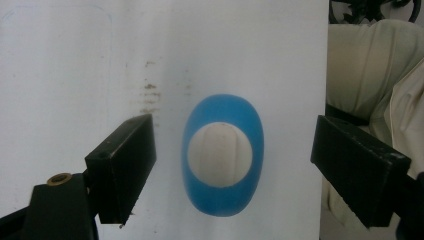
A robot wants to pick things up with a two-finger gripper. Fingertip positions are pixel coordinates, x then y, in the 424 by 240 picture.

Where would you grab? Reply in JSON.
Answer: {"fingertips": [[167, 155], [276, 157]]}

